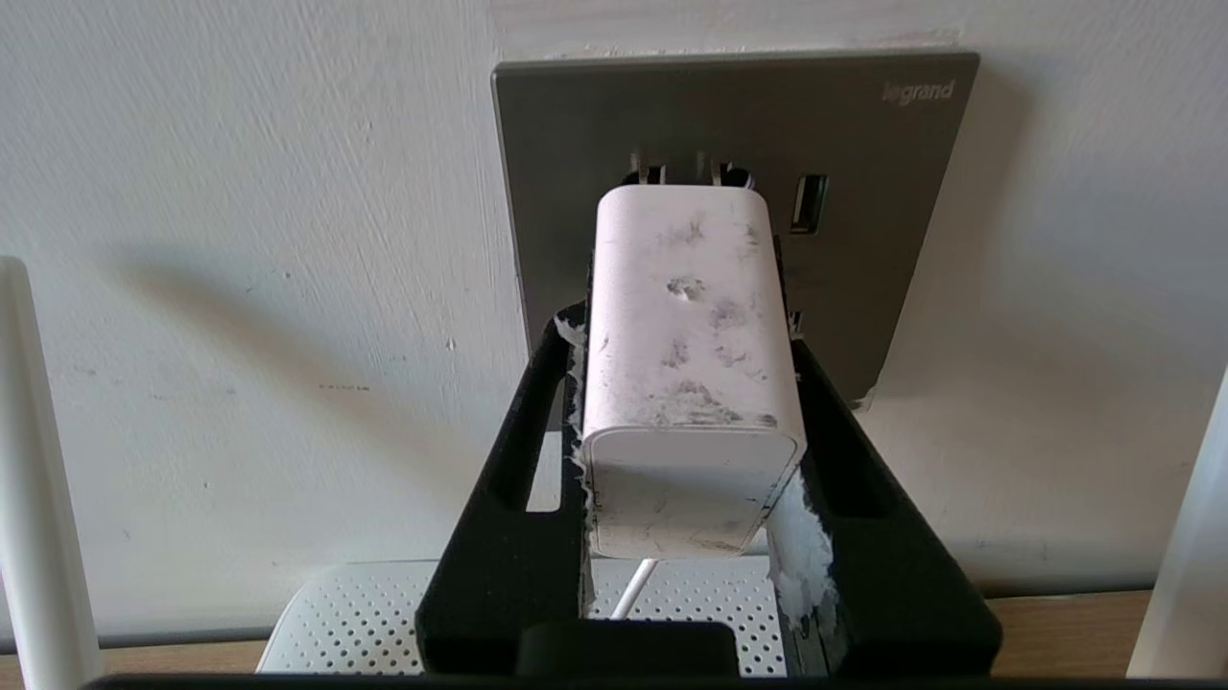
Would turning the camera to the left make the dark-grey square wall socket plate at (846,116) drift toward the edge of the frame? yes
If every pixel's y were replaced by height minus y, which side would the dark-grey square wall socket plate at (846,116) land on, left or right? right
